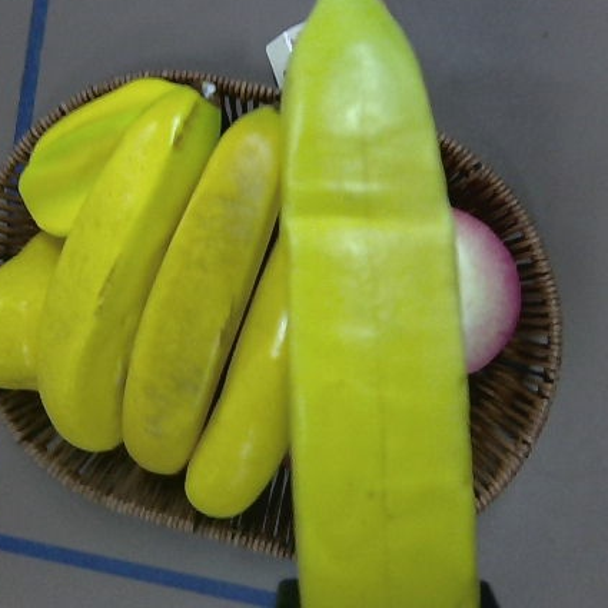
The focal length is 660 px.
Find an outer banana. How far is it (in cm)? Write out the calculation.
Pixel: (129, 215)
Opposite edges: (61, 435), (173, 88)
Apparent size = √((173 - 61)² + (435 - 88)²) = 365 px
True size ≈ 16.6 cm
Distance = focal length × true size / apparent size = 660 × 16.6 / 365 = 30.0 cm
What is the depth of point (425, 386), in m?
0.125
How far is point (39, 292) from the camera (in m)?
0.320
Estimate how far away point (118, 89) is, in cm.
33.5
